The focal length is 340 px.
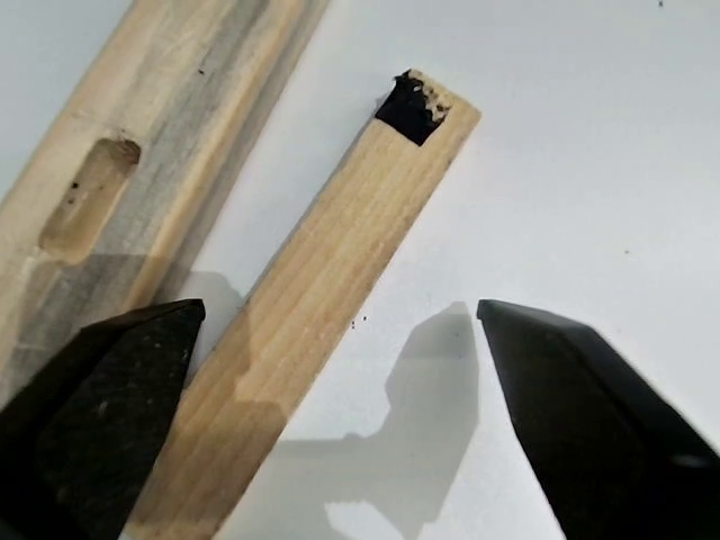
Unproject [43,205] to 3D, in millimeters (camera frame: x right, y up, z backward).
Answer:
(-82, 22, -90)

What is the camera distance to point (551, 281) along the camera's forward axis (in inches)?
4.63

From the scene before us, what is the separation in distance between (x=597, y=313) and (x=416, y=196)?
0.08m

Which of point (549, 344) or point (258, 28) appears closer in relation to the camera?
point (549, 344)

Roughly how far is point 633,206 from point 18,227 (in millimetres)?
194

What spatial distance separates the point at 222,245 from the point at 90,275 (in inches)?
1.41

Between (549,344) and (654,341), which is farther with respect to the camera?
(654,341)

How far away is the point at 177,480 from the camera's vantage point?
0.285 feet

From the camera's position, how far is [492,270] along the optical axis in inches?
4.59

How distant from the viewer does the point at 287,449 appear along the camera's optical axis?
0.10 metres

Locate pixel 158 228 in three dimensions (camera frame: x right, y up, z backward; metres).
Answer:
(-0.052, 0.016, -0.091)

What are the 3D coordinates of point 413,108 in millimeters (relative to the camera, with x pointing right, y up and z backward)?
(18, 56, -107)

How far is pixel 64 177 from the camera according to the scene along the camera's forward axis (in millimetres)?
91

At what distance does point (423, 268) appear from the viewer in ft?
0.38

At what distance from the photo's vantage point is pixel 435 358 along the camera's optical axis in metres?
0.11

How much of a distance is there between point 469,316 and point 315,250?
5.6 centimetres

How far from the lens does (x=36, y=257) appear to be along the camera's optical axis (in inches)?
3.46

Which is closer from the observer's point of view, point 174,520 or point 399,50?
point 174,520

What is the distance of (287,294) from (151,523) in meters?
0.07

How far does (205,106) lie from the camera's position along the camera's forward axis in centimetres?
9.7

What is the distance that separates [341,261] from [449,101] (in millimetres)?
62
